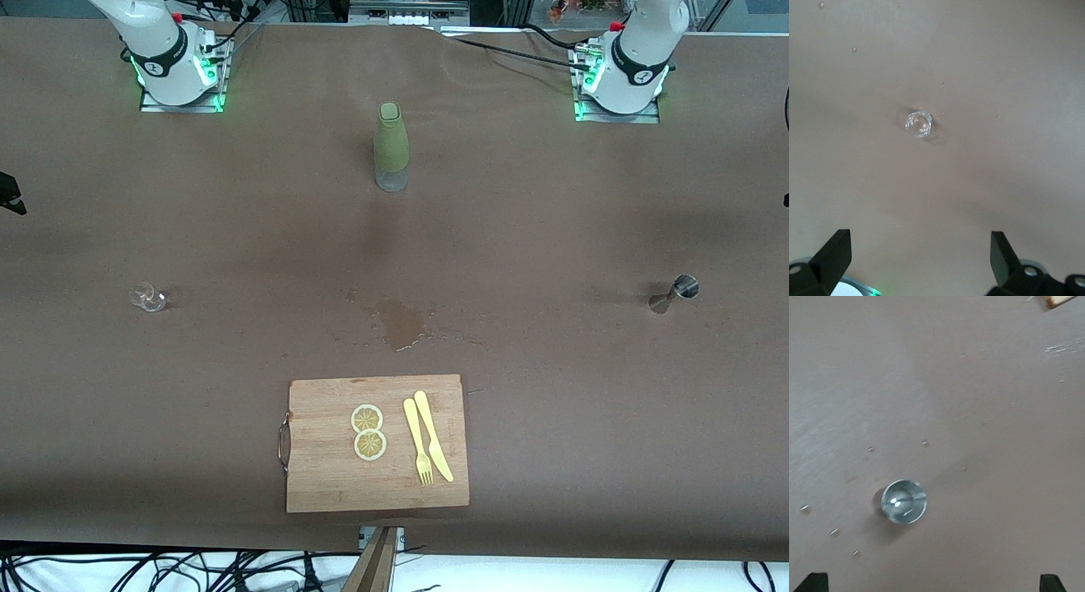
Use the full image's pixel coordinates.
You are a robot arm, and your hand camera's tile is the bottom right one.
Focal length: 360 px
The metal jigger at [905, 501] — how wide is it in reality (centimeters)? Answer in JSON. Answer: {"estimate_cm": 6.4}
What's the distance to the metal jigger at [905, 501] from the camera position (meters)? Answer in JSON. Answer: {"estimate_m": 0.496}
